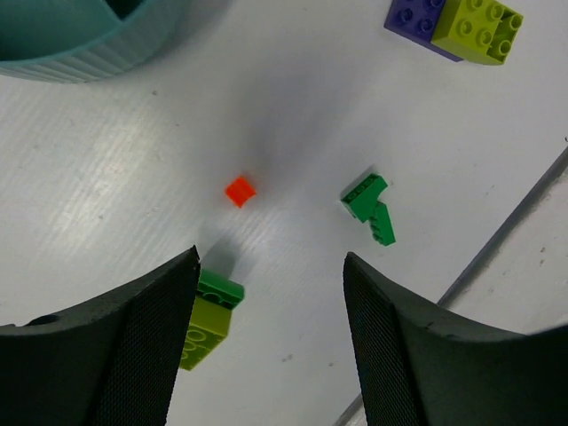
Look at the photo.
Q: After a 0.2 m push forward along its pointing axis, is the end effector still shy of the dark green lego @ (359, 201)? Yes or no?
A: no
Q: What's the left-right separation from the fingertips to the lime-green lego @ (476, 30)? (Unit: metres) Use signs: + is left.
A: -0.128
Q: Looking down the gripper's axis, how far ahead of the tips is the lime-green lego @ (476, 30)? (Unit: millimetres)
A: 151
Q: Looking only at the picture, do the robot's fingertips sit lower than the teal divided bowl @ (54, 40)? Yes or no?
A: yes
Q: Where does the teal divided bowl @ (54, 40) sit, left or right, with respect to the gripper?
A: left
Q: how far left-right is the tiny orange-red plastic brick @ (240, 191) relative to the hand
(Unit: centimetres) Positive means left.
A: 2.5
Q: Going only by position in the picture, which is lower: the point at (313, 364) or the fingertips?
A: the point at (313, 364)
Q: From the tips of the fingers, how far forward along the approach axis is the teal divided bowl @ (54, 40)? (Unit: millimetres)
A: 104
